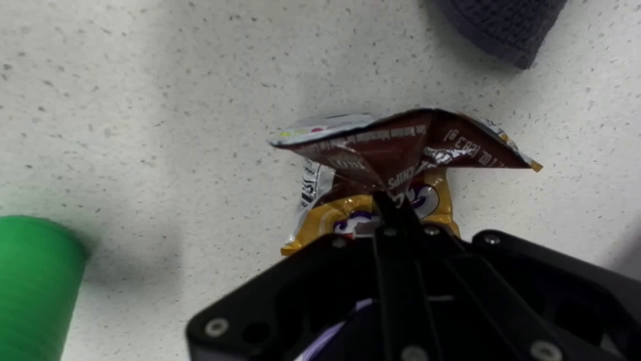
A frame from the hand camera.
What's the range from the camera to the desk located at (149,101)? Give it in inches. I'd estimate 6.7 in.
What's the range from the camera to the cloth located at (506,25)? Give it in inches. I'd estimate 6.1 in.
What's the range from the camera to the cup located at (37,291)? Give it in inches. I'd estimate 6.5 in.
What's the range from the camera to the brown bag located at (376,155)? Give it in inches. I'd estimate 5.5 in.
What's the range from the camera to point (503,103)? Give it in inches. I'd estimate 8.1 in.
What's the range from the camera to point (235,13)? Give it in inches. I'd estimate 6.1 in.
